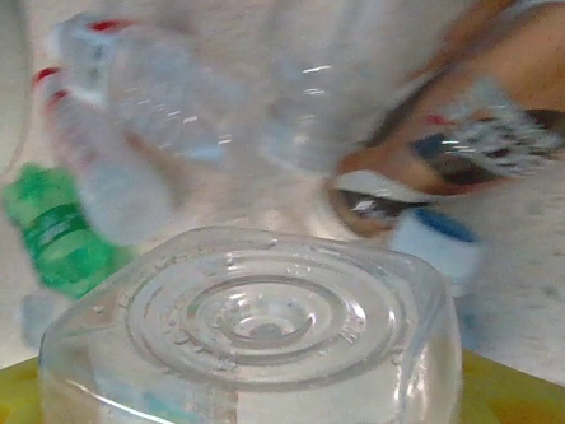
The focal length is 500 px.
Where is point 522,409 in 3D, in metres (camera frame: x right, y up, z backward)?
(0.034, -0.028, -0.075)

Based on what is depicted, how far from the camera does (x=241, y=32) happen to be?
0.288 m

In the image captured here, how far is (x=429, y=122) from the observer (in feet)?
0.541

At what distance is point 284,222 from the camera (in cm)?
27.9

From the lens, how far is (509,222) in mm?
203

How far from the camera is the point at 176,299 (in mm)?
91

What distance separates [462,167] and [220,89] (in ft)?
0.383

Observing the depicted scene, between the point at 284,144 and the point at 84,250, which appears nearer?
the point at 284,144

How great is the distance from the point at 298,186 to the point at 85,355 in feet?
0.665

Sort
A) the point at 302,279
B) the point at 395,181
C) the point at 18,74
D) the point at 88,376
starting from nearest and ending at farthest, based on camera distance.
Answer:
the point at 88,376 → the point at 302,279 → the point at 395,181 → the point at 18,74

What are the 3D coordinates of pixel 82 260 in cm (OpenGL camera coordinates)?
(-14.9, -3.6, -36.1)

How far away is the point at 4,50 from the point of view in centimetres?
45.7

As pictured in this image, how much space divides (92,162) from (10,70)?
0.789 ft

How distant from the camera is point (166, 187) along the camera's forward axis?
31.4 centimetres

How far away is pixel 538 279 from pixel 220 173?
0.593ft

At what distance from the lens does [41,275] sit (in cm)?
36.4

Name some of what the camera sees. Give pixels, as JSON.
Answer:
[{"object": "clear bottle", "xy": [250, 326]}]

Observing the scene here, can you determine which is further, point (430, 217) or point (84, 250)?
point (84, 250)
